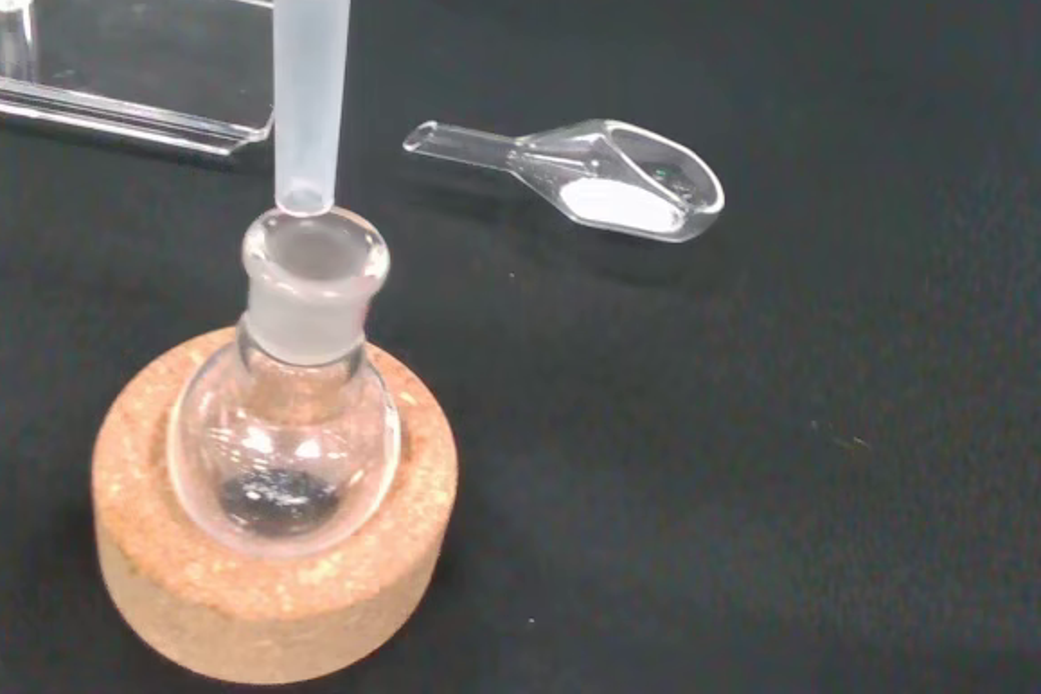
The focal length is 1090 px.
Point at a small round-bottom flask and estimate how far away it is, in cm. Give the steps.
Location: (283, 443)
Endpoints: (185, 386), (380, 381)
Size in the image = sqrt((380 - 185)^2 + (386 - 381)^2) = 195 px
True size: about 4.0 cm
Distance = focal length * true size / size in the image = 1090 * 4.0 / 195 = 22.4 cm
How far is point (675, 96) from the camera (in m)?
0.43
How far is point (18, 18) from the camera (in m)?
0.38
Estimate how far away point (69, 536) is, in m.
0.25
